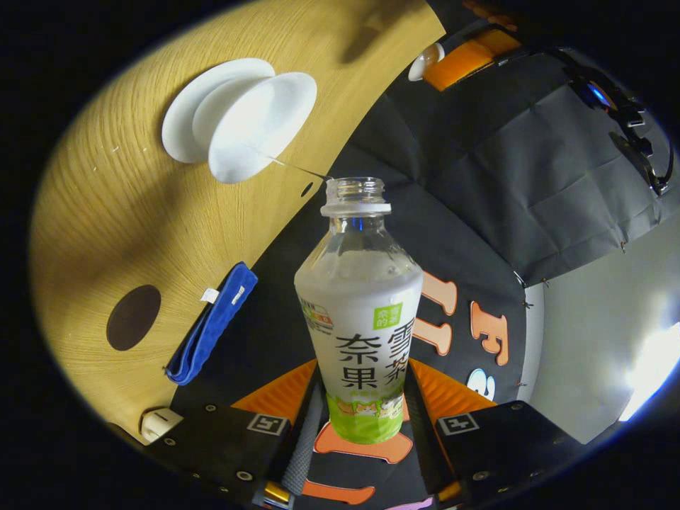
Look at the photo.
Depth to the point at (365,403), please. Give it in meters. 0.095 m.
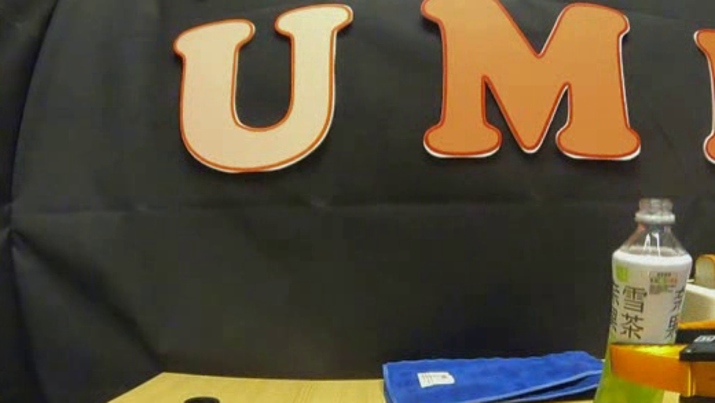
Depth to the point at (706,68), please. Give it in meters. 0.585 m.
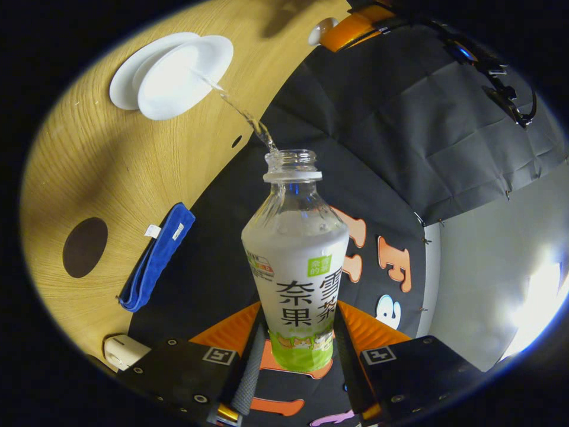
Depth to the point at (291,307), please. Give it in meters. 0.089 m.
